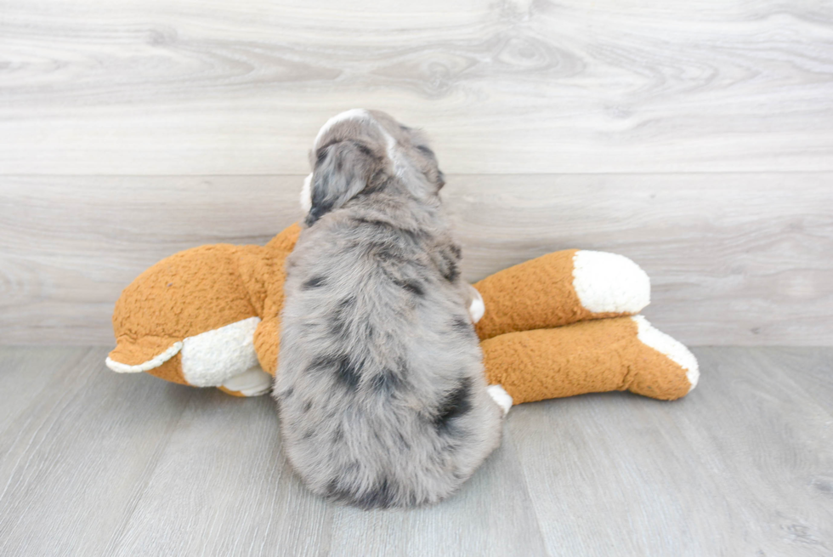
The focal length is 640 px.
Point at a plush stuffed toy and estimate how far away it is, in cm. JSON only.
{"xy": [514, 326], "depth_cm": 52.1}
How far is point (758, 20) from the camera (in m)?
0.488
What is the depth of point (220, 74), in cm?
50.4
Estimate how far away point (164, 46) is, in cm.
49.9
